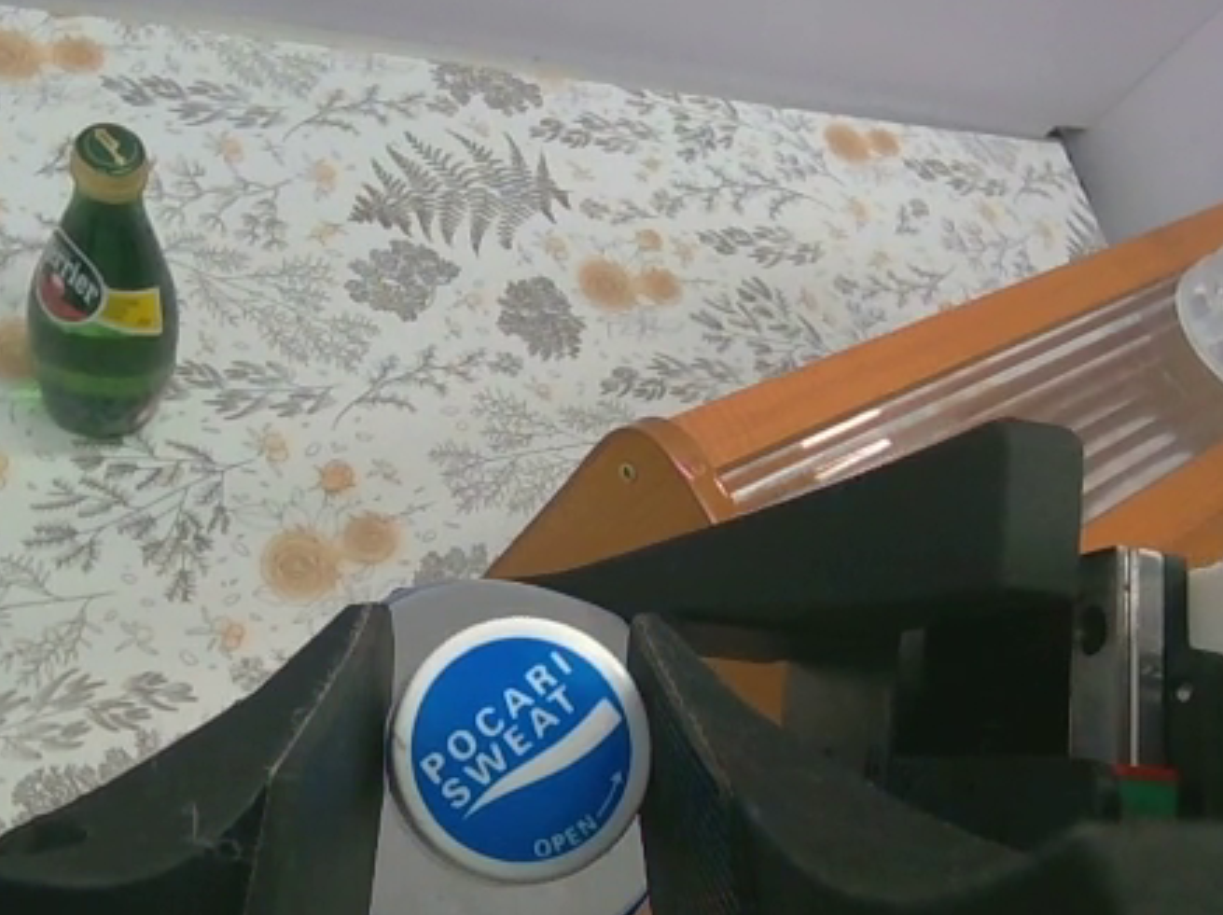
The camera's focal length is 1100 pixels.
| nearest pick (the green bottle near 102,320, the blue label near 519,740) | blue label |
| object width the green bottle near 102,320 (inches) | 2.3 |
